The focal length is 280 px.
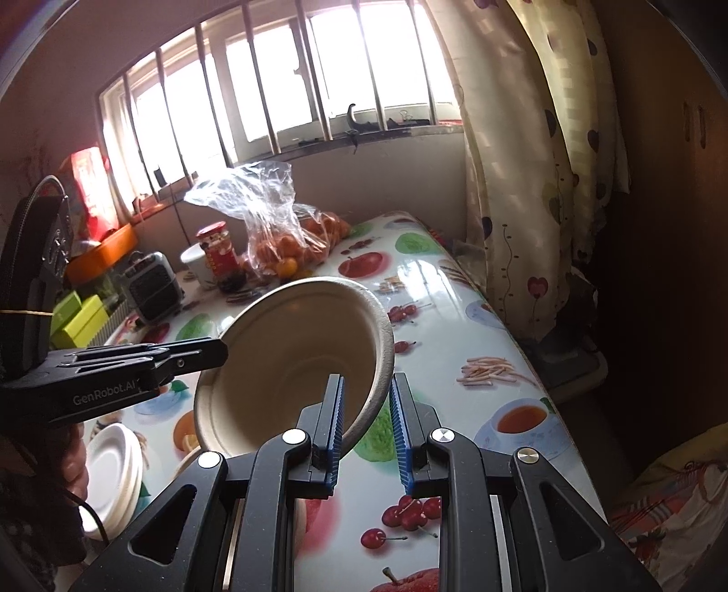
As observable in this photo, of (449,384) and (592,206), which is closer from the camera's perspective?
(449,384)

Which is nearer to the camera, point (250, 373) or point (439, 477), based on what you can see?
point (439, 477)

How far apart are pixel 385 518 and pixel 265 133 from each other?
862 mm

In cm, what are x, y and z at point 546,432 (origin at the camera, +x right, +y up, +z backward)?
(15.8, -10.6, -18.8)

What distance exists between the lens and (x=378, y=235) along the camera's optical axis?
0.576m

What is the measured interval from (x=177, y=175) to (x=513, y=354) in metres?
0.921

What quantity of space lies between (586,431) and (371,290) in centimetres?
66.4

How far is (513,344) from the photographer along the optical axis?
282 millimetres

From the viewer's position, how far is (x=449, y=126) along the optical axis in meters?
0.595

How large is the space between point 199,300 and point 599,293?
1038mm

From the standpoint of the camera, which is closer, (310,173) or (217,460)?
(217,460)

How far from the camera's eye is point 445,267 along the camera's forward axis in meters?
0.422

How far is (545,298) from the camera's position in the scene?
1.455ft

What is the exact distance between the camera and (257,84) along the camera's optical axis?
19.69 inches

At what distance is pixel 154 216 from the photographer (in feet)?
2.158

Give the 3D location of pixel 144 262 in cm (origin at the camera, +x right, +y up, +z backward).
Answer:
(-44.2, 9.5, -43.4)

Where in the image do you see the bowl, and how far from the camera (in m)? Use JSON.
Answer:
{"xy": [300, 360], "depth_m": 0.187}

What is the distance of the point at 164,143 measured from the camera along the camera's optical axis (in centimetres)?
56.2
